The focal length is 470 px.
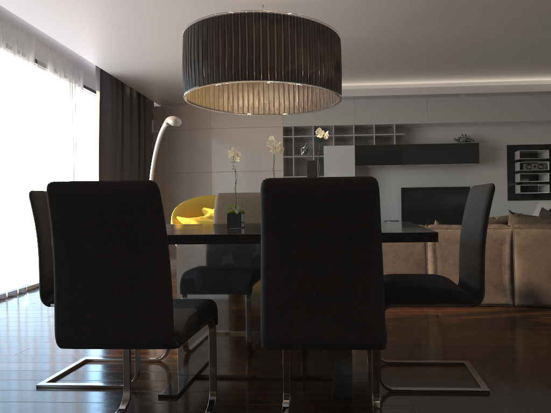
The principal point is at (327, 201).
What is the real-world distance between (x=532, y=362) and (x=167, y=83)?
217 inches

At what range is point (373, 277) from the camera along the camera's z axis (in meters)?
1.51

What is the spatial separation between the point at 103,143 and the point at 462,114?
16.9ft

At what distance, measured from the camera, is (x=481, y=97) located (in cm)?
732

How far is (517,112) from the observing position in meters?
7.29

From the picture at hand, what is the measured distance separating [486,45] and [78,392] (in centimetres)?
524

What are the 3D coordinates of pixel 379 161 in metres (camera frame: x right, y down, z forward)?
(0.81, -0.63, 7.41)

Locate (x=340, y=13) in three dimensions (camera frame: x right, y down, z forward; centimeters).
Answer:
(12, -161, 405)

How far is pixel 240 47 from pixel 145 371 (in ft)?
5.72

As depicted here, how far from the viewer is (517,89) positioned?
708 cm

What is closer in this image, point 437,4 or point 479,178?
point 437,4

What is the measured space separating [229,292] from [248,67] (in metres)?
1.11

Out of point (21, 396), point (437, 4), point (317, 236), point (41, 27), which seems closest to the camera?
point (317, 236)

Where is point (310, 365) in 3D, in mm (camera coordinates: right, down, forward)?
(-88, 824, 2381)

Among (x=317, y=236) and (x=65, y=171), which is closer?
(x=317, y=236)

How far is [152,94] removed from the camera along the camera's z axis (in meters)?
6.95

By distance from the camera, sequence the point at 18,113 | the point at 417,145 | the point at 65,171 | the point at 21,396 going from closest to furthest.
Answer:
the point at 21,396
the point at 18,113
the point at 65,171
the point at 417,145

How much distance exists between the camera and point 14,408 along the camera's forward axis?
207 cm

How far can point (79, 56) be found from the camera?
5.70m

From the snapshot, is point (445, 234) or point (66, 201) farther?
point (445, 234)

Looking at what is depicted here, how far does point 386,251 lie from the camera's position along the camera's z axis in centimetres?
406

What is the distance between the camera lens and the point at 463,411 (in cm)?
199

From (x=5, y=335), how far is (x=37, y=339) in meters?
0.31
